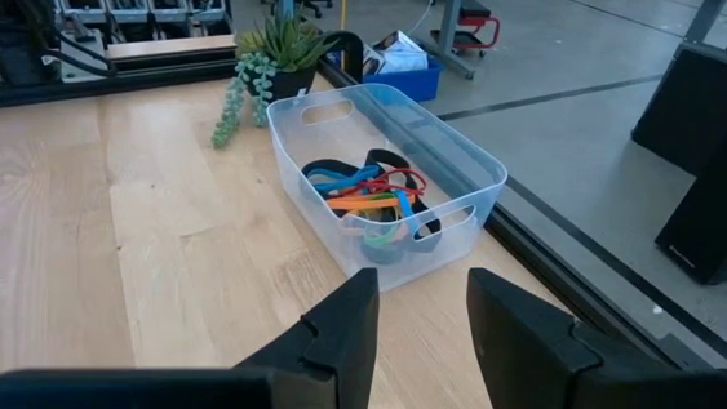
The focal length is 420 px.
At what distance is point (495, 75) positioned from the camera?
9.453 ft

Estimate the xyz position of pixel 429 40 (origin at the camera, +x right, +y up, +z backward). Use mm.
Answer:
(487, 1206, -3077)

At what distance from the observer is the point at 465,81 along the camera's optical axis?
2.77 meters

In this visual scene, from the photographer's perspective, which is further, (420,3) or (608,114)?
(420,3)

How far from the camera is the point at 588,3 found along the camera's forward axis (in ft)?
15.50

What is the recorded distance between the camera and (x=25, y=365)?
0.874 feet

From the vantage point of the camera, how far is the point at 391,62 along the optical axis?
7.674 ft

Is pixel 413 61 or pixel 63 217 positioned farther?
pixel 413 61

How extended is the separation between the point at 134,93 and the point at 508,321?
605mm

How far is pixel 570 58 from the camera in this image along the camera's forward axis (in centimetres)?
324.8

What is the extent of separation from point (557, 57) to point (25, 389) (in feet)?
12.28

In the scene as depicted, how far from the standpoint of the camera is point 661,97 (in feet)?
6.83

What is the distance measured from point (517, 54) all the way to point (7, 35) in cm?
332.7

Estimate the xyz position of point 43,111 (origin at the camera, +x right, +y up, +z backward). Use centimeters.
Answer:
(-37.9, 11.0, -51.0)

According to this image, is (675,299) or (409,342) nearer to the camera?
(409,342)

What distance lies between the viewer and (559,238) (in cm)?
161.1

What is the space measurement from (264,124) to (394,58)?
6.545 feet

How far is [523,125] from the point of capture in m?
2.33

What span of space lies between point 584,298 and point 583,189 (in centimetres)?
178.6

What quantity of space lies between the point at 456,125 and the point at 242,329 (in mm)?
2153

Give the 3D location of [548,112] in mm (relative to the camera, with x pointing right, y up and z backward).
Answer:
(1113, 552, -2476)

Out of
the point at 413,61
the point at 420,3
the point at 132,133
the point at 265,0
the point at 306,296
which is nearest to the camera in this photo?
the point at 306,296

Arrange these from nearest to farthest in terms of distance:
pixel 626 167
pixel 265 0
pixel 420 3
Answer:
pixel 626 167 → pixel 265 0 → pixel 420 3
